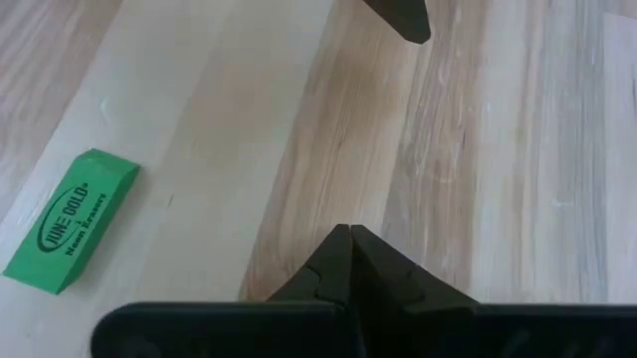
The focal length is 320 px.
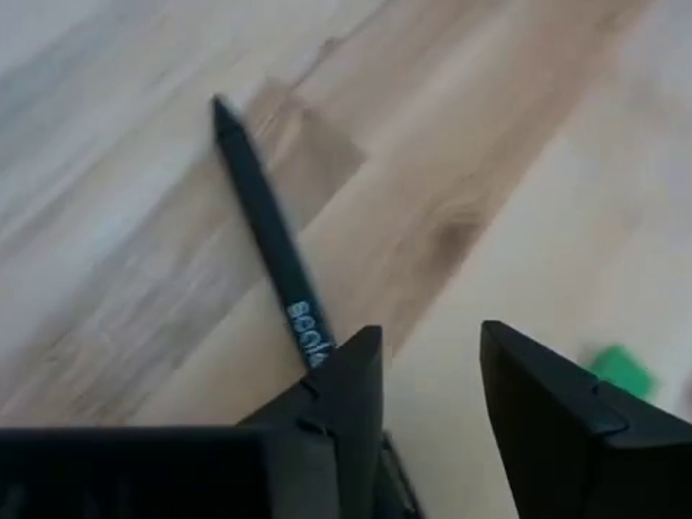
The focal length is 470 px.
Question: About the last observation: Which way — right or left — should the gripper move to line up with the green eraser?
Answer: Right.

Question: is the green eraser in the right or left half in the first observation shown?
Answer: Left.

